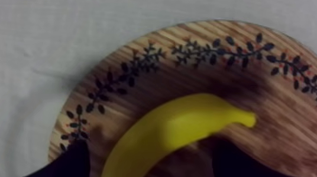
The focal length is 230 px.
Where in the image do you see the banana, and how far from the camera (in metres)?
(172, 132), 0.160 metres

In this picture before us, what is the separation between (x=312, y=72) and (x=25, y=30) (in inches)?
10.46

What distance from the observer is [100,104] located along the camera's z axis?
0.596 ft

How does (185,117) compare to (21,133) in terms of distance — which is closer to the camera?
(185,117)

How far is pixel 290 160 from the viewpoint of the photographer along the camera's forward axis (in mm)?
175

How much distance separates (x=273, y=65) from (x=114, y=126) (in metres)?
0.14

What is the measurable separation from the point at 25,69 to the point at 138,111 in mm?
123

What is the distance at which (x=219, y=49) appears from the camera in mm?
165

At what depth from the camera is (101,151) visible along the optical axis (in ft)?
0.62

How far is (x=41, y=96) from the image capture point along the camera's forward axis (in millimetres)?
201

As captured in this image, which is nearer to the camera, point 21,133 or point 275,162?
point 275,162

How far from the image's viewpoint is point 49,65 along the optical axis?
19.4cm

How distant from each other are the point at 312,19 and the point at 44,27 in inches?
9.57

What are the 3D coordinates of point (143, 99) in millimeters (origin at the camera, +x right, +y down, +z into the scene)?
(-12, 9, 177)

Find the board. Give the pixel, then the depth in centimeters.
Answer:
(279,117), 17.0 centimeters

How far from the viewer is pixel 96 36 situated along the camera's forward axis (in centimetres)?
18.4

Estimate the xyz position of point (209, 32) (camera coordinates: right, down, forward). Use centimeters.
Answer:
(3.8, -4.2, 16.3)

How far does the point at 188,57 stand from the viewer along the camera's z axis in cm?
16.9
